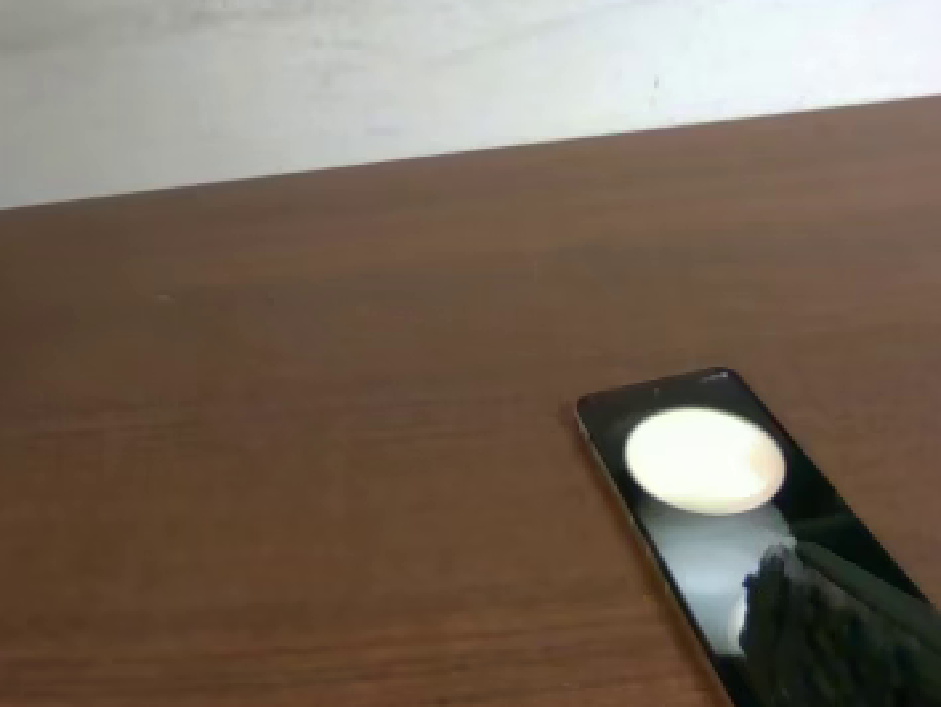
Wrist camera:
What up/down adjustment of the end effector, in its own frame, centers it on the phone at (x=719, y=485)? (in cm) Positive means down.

13.7

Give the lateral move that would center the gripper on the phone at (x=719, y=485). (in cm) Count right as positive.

13.0

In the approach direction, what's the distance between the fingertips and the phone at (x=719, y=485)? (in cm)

18.2

